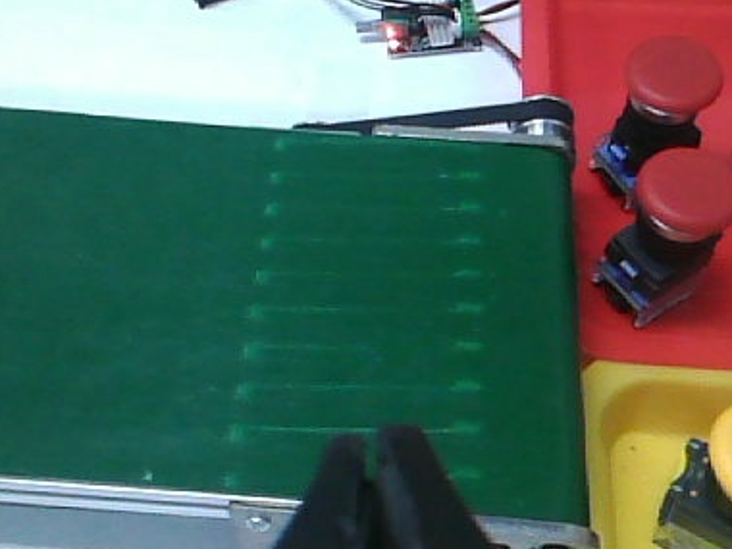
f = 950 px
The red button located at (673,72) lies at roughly 37.5 cm from the camera.
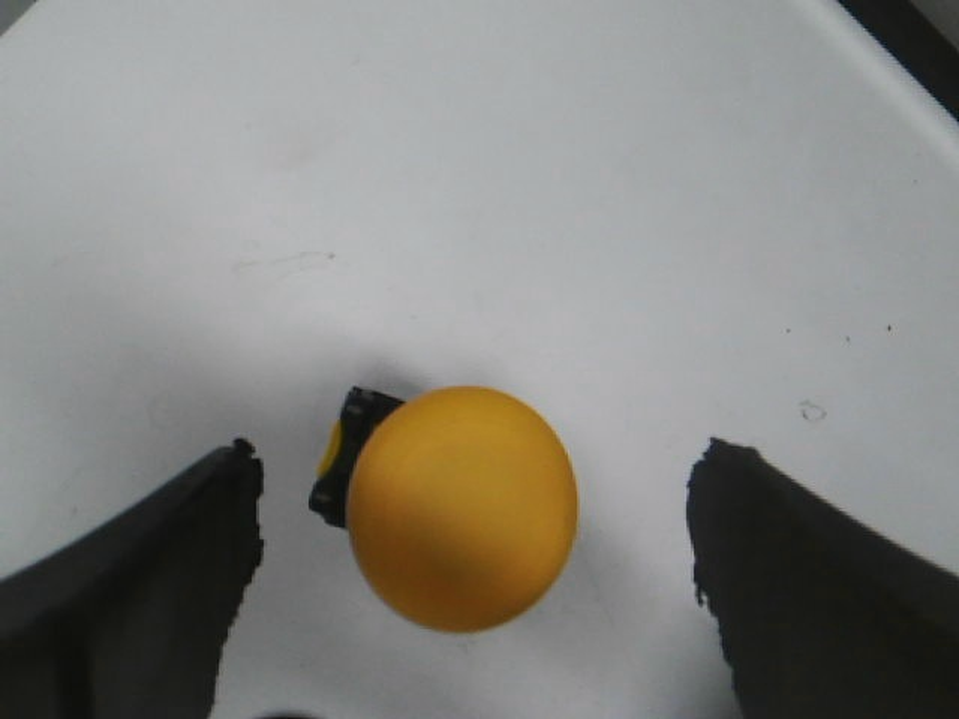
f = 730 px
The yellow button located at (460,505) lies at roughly 11.7 cm from the camera.
